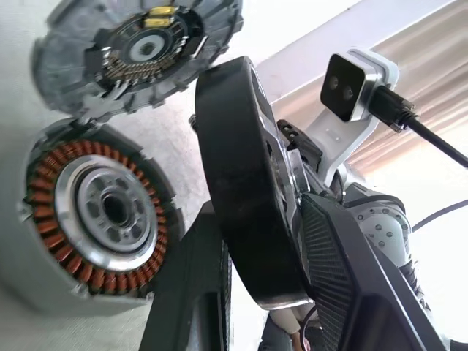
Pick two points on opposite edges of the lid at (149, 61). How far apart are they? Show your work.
True size ≈ 7.0 cm
Edges: (33, 61), (212, 61)
Size in pixels = 212 − 33 = 179 px
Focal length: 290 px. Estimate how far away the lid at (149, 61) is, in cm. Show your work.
Distance from the camera = focal length × true size ÷ size in pixels = 290 × 7.0 ÷ 179 = 11.3 cm
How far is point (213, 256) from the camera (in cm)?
6.4
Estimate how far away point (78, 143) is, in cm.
13.0
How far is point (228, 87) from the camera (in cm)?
7.8
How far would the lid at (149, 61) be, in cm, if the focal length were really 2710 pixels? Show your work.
Distance from the camera = focal length × true size ÷ size in pixels = 2710 × 7.0 ÷ 179 = 106.0 cm
